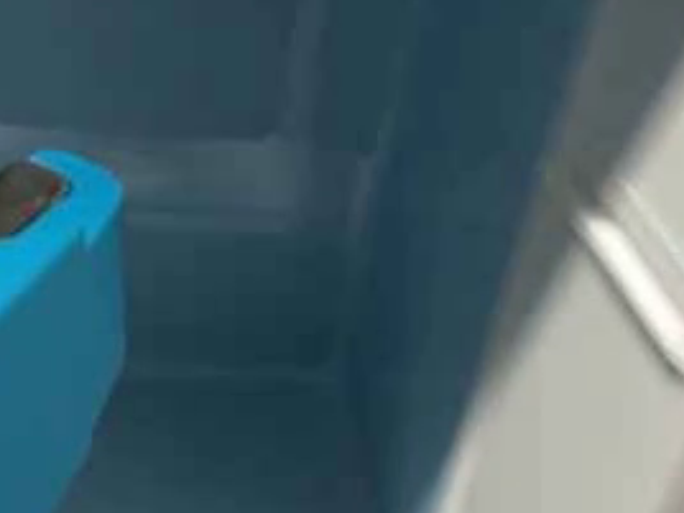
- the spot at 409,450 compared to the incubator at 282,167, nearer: spot at 409,450
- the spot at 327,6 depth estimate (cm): 35.9
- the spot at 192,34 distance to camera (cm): 35.7
